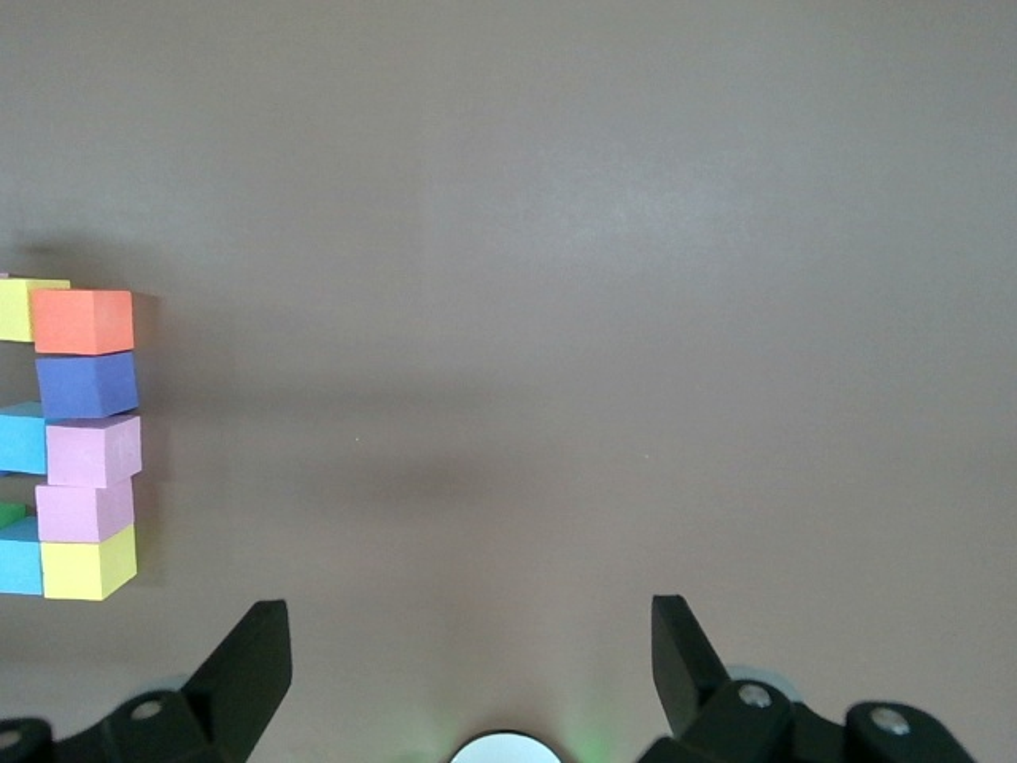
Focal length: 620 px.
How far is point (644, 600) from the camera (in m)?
0.69
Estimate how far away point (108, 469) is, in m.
0.62
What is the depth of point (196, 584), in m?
0.70
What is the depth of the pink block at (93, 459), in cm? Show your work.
True size ≈ 6.6 cm
Edge pixels: (92, 420), (95, 485)
Size in the image = √((95 - 92)² + (485 - 420)²) = 65 px
Depth = focal length × true size / size in the image = 620 × 6.6 / 65 = 63.0 cm
